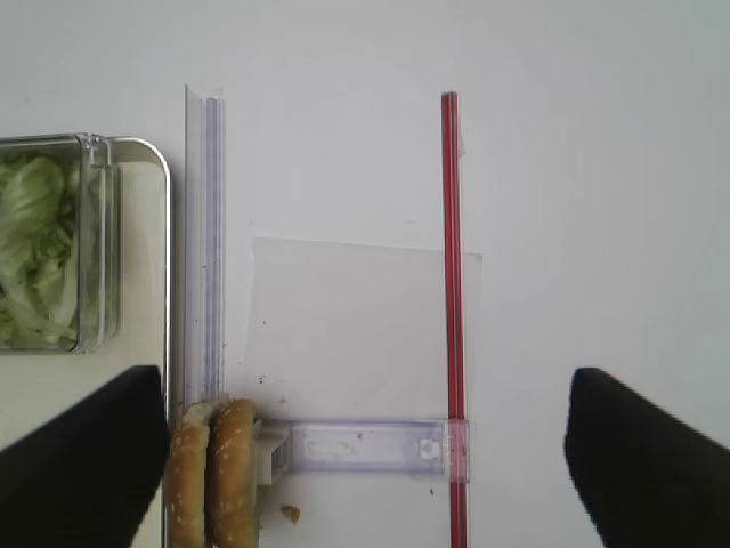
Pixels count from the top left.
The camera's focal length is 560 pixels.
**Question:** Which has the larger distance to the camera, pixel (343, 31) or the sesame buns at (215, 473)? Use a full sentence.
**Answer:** Checking pixel (343, 31) against the sesame buns at (215, 473), the farther from the camera turns out to be pixel (343, 31).

